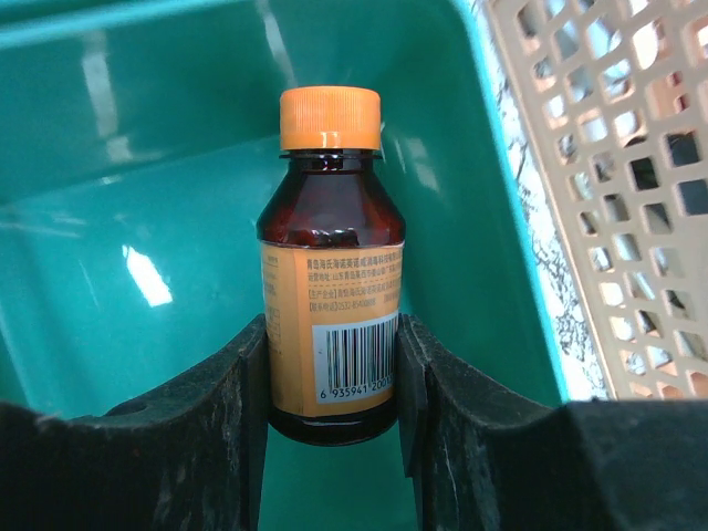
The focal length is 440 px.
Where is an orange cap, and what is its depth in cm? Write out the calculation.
Pixel: (321, 116)
Edge pixels: (281, 118), (380, 117)
Size in the image = sqrt((380 - 281)^2 + (118 - 117)^2) = 99 px
Actual size: about 2.6 cm
Depth = focal length * actual size / size in the image = 440 * 2.6 / 99 = 11.6 cm
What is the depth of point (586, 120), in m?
0.209
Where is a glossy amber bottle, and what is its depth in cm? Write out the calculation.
Pixel: (330, 226)
Edge pixels: (330, 86), (330, 445)
Size in the image = 445 - 86 = 359 px
Actual size: about 9.4 cm
Depth = focal length * actual size / size in the image = 440 * 9.4 / 359 = 11.5 cm
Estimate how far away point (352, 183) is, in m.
0.115
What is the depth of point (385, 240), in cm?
11.5
